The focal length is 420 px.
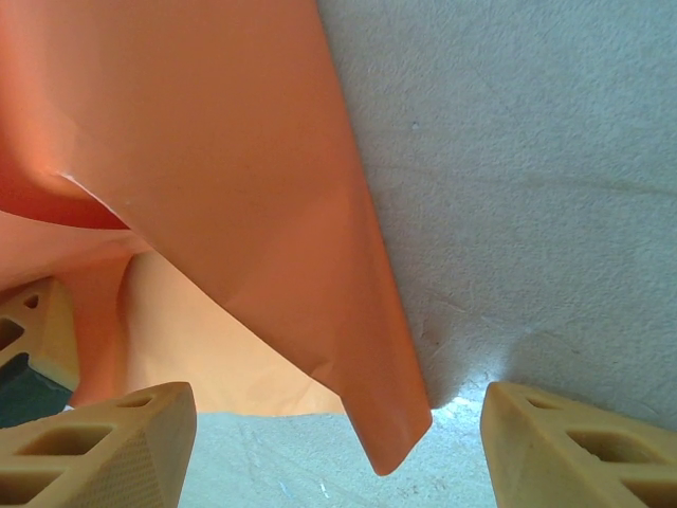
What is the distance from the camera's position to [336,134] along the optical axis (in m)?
0.101

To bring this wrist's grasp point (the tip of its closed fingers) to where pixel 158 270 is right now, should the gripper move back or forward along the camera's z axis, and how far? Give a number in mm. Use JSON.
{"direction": "forward", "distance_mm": 65}

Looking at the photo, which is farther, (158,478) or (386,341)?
(386,341)

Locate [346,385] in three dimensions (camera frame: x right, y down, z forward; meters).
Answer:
(0.002, 0.030, 0.093)

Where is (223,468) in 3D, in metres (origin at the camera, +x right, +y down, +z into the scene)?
(-0.046, 0.088, 0.168)

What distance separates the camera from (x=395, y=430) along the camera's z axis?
3.97 inches

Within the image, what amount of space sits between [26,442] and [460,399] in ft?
0.291

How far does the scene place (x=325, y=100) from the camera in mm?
100

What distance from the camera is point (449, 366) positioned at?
10.3 centimetres

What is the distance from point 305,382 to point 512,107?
0.317 feet

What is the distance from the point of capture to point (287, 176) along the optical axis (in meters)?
0.091

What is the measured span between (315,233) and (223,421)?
0.107 m

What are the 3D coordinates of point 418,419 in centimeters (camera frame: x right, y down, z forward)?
(2.1, 4.2, 10.5)

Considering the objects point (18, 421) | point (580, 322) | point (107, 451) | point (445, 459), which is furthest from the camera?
point (18, 421)

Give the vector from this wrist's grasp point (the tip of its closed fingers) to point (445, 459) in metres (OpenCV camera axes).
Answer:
(0.028, 0.020, 0.014)

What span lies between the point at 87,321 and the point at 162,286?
0.121 feet

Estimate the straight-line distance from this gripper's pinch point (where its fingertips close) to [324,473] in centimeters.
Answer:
5.6

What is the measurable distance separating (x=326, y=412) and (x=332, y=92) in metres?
0.093

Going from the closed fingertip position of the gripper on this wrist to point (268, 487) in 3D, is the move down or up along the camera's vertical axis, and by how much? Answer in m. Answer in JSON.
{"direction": "down", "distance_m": 0.053}

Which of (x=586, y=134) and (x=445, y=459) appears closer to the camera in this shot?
(x=586, y=134)

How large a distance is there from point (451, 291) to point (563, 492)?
46mm

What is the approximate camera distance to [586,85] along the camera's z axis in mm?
78

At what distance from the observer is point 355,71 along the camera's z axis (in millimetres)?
105

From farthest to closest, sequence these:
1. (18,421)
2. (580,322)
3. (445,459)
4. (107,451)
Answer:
(18,421) > (445,459) > (580,322) > (107,451)

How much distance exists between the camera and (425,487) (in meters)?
0.113

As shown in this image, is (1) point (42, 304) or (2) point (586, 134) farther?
(1) point (42, 304)

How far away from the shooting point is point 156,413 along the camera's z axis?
0.077 meters
